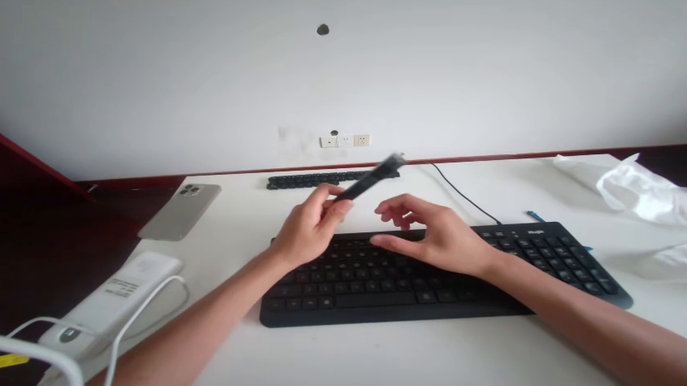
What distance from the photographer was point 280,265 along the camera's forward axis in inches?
11.15

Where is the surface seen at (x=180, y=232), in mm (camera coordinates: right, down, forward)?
(-274, 88, 410)

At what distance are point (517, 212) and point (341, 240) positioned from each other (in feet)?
0.964

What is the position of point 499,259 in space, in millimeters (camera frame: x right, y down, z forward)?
(164, 93, 273)

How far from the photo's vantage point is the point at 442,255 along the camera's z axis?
27.1 cm

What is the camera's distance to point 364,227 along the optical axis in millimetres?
356

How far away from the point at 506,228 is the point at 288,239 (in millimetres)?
311

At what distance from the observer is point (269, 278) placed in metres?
0.280

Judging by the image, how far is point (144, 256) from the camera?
345mm

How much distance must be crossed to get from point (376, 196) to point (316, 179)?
0.436 feet

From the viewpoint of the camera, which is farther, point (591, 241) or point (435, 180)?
point (435, 180)

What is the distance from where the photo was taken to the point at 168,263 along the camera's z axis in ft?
1.100

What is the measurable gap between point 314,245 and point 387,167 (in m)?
0.143

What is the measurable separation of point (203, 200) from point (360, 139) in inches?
40.58

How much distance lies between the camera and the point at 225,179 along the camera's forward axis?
0.518m

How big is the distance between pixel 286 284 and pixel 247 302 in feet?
0.177

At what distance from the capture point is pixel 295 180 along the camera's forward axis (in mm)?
501

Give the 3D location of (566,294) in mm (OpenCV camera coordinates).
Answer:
(214, 129, 251)

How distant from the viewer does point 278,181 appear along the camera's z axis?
0.501 meters
